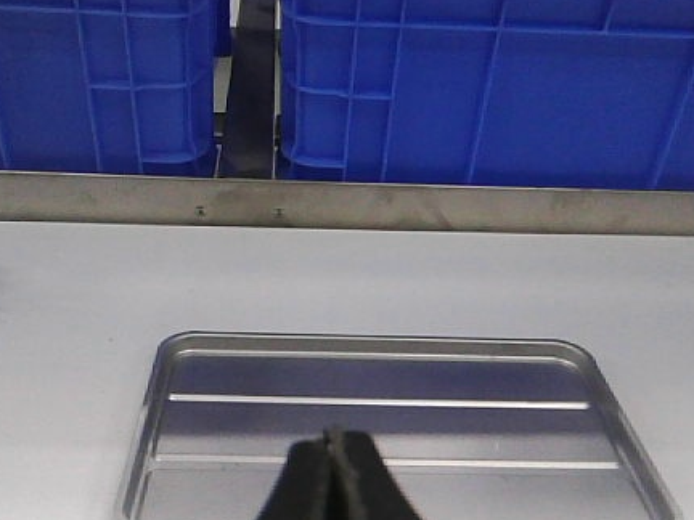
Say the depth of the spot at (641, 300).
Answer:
522 millimeters.
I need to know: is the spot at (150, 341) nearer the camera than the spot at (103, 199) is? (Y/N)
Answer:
Y.
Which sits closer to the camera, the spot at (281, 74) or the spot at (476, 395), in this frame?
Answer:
The spot at (476, 395).
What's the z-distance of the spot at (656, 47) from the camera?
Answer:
529 millimeters.
